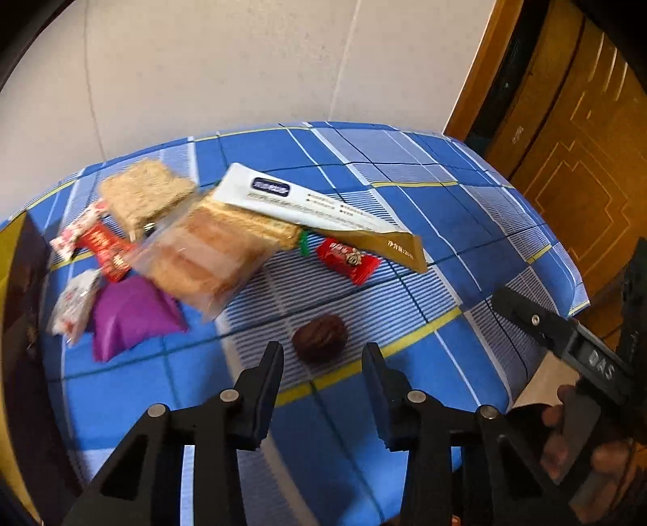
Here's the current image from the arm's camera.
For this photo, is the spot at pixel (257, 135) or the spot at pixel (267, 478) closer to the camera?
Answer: The spot at pixel (267, 478) is in front.
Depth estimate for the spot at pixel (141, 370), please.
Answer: Depth: 11.4 cm.
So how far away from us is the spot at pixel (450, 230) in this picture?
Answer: Roughly 23.9 cm.
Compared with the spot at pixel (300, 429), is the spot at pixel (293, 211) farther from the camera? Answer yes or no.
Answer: yes
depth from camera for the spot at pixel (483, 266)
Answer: 22.2 cm, roughly.
